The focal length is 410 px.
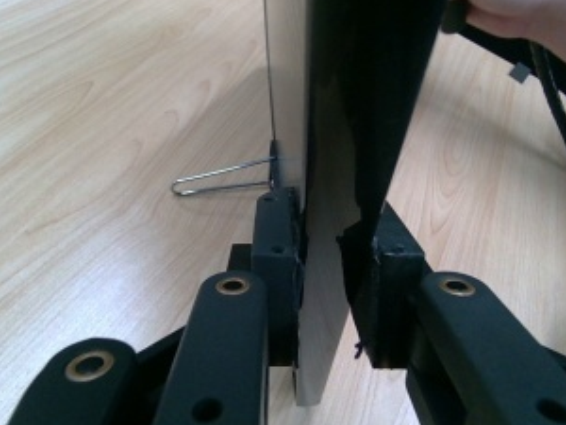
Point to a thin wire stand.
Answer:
(217, 178)

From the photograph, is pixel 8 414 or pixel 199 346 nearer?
pixel 199 346

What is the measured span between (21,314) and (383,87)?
221 millimetres

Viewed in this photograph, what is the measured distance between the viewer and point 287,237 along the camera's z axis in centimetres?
8.7

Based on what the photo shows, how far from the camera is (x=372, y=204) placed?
74 millimetres

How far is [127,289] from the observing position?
0.229 meters

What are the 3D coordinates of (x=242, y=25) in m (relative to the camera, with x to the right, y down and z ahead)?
(-0.041, -0.186, 0.409)

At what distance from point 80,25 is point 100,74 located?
63mm

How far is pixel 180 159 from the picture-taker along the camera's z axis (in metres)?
0.292

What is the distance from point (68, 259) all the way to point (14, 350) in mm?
53

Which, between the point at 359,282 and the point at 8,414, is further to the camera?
the point at 8,414

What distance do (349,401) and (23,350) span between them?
17.3cm

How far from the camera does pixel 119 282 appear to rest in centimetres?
23.0

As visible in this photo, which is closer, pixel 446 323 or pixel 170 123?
pixel 446 323

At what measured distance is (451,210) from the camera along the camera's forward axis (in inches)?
13.61

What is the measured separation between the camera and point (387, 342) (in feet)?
0.273

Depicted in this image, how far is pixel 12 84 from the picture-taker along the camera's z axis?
0.286 m

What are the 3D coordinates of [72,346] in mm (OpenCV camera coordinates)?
(-32, 21, 62)
